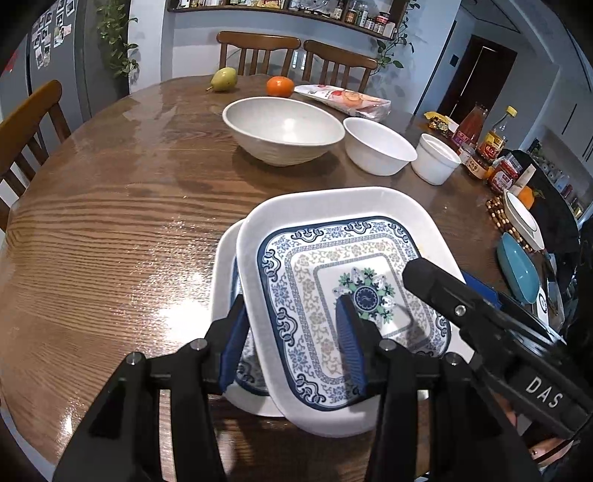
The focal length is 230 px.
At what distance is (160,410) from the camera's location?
0.309ft

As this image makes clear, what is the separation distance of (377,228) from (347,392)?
0.11 metres

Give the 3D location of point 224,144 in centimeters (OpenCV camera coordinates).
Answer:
(-9.4, -12.6, 26.8)

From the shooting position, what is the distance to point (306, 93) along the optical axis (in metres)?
0.43

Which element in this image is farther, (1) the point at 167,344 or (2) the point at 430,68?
(2) the point at 430,68

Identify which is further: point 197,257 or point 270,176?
point 270,176

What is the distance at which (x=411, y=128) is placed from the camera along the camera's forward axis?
51.2 cm

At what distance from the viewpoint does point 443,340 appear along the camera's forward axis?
0.369 ft

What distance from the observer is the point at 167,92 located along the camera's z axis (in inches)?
15.07

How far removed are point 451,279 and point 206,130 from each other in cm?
33.3

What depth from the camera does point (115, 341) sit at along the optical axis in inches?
4.32

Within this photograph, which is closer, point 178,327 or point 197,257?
point 178,327

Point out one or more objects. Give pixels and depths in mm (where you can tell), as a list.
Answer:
- round wooden table [110,223]: 163 mm
- pear [224,79]: 372 mm
- snack bag [345,97]: 401 mm
- large greyish bowl [283,129]: 280 mm
- teal dish [518,266]
- small white cup-shaped bowl [436,159]: 288 mm

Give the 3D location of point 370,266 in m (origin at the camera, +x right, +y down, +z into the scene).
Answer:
(0.046, 0.016, 0.135)

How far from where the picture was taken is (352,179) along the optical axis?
27.5 cm

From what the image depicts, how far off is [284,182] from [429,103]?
365.7 cm

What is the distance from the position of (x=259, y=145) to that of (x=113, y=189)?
170 mm

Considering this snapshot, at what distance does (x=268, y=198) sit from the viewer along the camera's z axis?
0.725 ft
